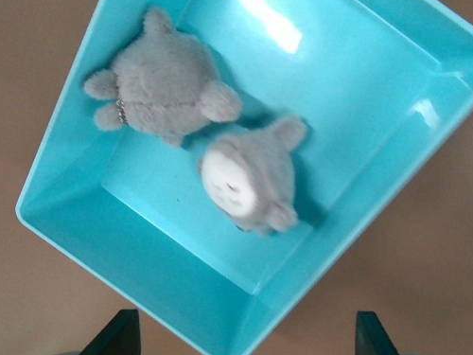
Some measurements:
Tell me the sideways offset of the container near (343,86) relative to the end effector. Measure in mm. 76mm to the right
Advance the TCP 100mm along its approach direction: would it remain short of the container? yes
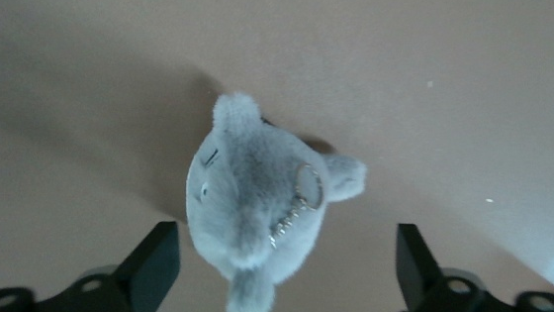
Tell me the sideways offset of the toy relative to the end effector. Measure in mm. 17mm to the left
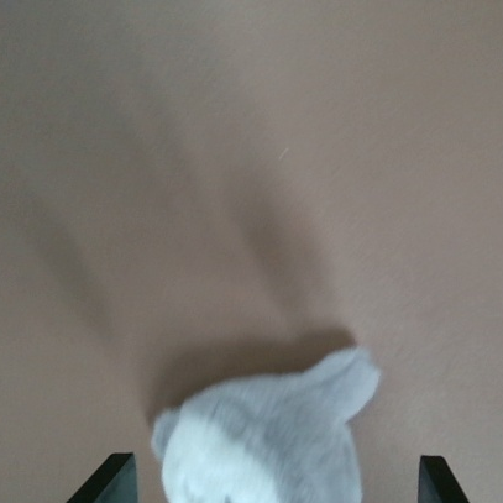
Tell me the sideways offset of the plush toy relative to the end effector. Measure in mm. 6mm to the left
